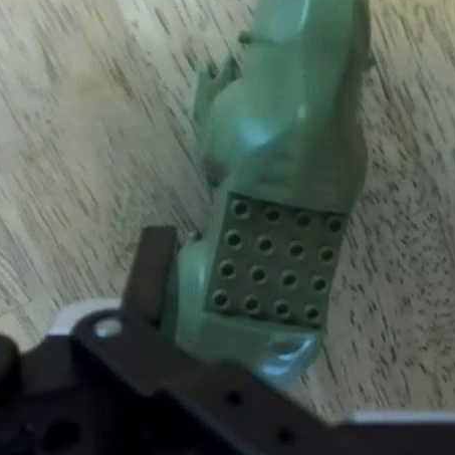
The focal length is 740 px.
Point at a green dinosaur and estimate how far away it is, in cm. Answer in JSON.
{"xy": [285, 138], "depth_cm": 17.1}
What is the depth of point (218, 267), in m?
0.181
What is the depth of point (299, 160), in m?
0.172
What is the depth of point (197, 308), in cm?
18.4
